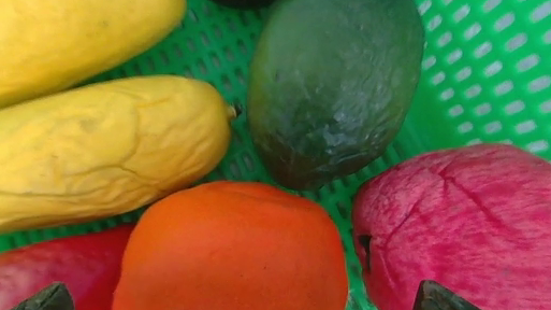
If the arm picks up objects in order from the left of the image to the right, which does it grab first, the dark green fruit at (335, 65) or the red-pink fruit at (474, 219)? the dark green fruit
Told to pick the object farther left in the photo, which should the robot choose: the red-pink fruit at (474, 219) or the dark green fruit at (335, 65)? the dark green fruit
